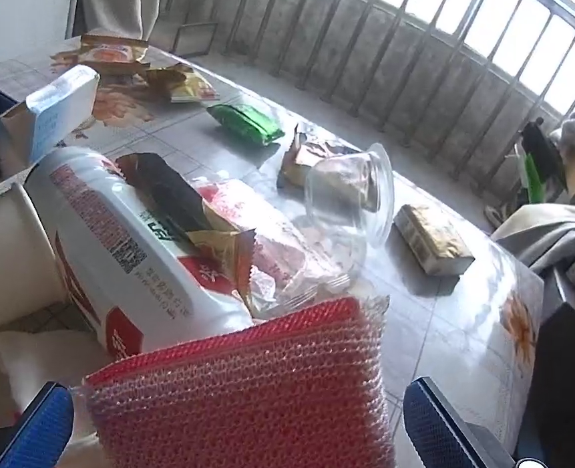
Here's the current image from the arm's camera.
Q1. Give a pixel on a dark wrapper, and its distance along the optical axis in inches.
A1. (176, 195), 7 inches

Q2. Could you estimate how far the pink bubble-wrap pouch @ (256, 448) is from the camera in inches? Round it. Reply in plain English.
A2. Its depth is about 3 inches.

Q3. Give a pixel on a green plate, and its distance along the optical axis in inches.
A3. No green plate in view, so I can't say.

